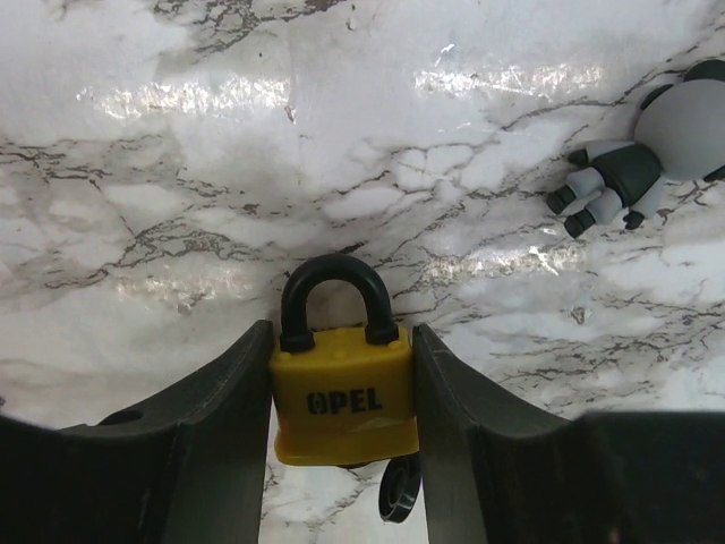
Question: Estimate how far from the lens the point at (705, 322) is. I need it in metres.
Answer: Depth: 0.16 metres.

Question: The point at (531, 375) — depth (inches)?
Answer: I'd say 6 inches.

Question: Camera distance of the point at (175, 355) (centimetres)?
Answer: About 15 centimetres.

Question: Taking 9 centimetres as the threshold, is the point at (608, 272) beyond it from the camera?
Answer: Yes.

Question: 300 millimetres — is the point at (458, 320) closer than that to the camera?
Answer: Yes.

